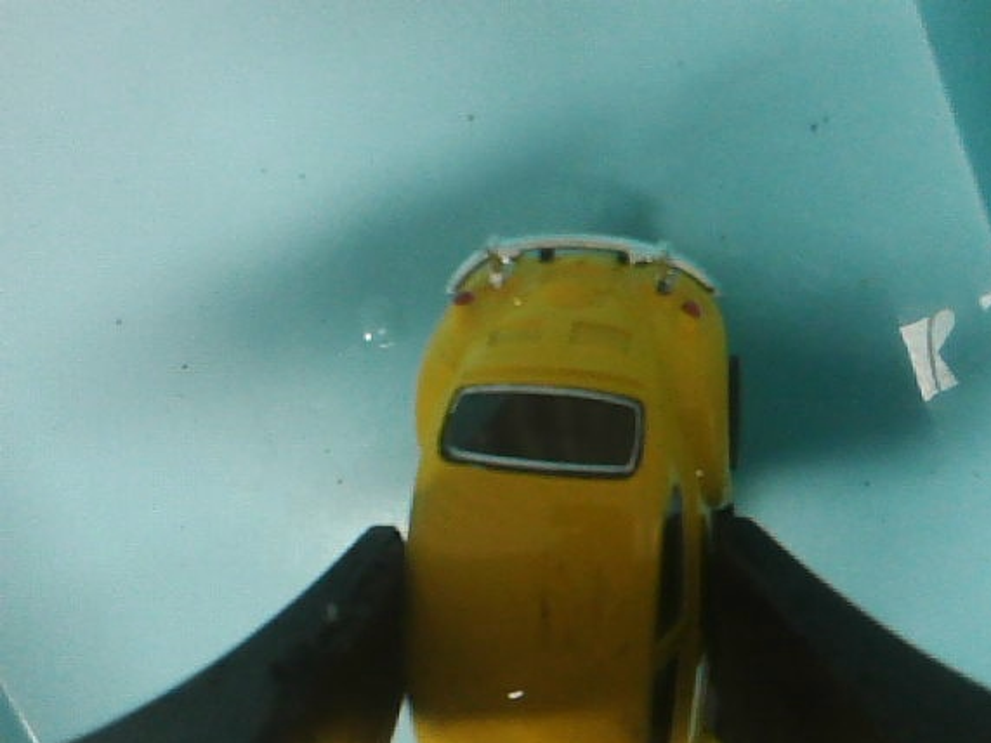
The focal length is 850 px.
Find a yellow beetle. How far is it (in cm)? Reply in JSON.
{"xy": [573, 391], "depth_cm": 11.3}
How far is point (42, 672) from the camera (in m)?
0.18
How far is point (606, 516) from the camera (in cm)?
10.5
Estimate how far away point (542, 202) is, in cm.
15.6
